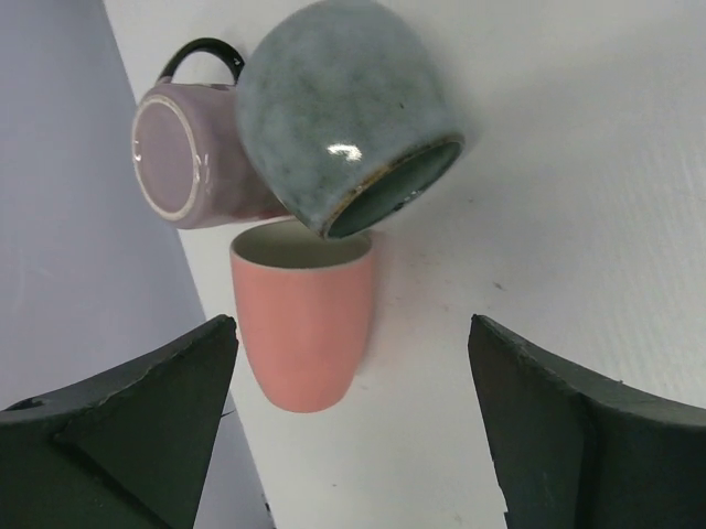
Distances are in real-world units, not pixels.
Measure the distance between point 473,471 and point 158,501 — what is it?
22.5cm

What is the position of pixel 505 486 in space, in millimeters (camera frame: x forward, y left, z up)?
(111, -40, -57)

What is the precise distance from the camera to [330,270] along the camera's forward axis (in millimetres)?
216

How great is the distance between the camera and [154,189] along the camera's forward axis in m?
0.259

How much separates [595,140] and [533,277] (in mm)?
69

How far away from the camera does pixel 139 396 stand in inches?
3.23

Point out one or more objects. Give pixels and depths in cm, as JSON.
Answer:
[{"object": "salmon pink tumbler", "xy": [303, 324], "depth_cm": 22.6}, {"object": "mauve mug", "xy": [182, 154], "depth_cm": 23.3}, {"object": "round grey-blue cup", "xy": [343, 105], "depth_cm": 15.9}]

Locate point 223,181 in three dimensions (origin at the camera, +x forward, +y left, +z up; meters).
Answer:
(0.233, 0.070, 0.047)

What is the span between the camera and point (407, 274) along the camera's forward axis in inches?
10.42

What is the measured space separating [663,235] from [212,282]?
0.340 meters

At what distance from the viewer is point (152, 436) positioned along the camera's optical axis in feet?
0.288

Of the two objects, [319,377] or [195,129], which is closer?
[195,129]

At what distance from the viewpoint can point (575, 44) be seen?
0.608 feet

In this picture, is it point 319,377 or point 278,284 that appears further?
point 319,377

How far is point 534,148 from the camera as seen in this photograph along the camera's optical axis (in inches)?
8.06

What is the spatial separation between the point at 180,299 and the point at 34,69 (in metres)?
0.267

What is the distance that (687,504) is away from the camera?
55mm

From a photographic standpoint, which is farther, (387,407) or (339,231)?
(387,407)
